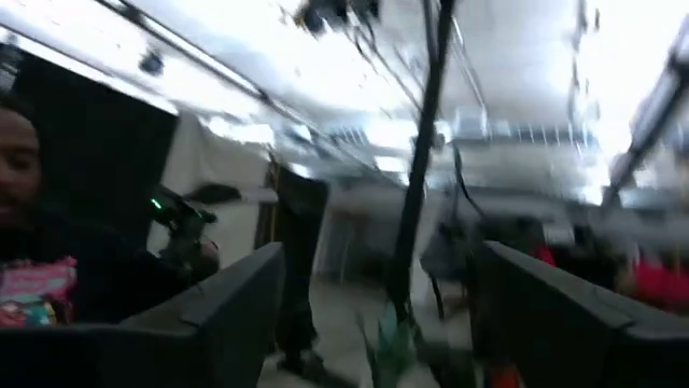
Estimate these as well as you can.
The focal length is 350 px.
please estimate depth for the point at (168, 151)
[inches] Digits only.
81.5
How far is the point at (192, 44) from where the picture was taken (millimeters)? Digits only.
2907
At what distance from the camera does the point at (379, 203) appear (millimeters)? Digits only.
5041
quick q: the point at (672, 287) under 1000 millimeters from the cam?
no
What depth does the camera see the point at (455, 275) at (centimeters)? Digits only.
39.0
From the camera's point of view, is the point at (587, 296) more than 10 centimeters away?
no
